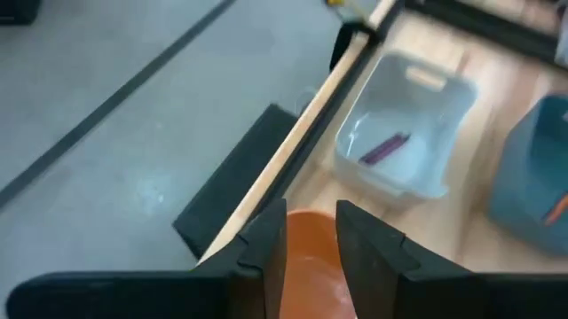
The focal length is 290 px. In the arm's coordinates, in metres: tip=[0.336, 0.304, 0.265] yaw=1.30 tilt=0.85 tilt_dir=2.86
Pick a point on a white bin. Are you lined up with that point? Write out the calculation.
White bin: at (414, 101)
Going straight down, the gripper lands at: (293, 284)
Error right in the picture ≈ 0.195 m
Error up in the picture ≈ 0.265 m
Picture right, in the arm's axes = (cos(yaw), sin(yaw)) = (cos(1.30), sin(1.30)) = (0.267, 0.964)
Picture up, in the arm's axes = (-sin(yaw), cos(yaw)) = (-0.964, 0.267)
Move = error right × picture right + error up × picture up = 0.195 × (0.267, 0.964) + 0.265 × (-0.964, 0.267) = (-0.203, 0.259) m
New position = tip + move = (0.336, 0.304) + (-0.203, 0.259) = (0.133, 0.563) m
Length of the move = √((-0.203)² + 0.259²) = 0.329 m
Lined up (within 0.02 m)? 0.329 ≥ 0.02, so no
